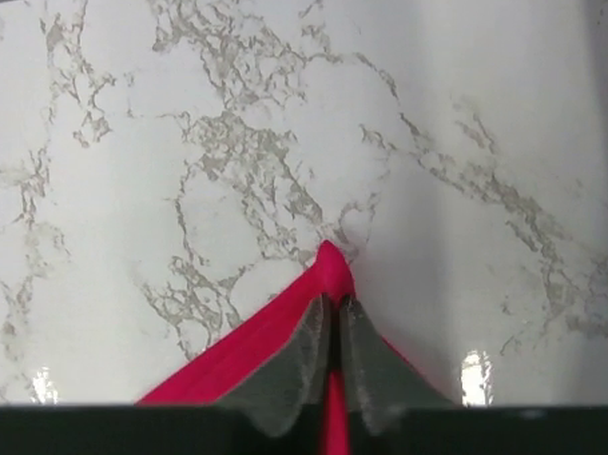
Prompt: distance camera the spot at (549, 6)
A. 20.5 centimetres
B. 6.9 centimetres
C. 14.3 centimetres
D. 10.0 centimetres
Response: C

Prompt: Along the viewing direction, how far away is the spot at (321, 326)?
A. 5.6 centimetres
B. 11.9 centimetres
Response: B

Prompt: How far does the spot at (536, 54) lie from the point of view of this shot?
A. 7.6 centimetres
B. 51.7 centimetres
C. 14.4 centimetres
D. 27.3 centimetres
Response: C

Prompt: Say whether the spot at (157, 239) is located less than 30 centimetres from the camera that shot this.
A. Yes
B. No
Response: A

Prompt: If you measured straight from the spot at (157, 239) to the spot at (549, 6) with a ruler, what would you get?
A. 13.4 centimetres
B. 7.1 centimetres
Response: A

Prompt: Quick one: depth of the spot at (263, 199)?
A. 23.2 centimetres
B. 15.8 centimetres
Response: B

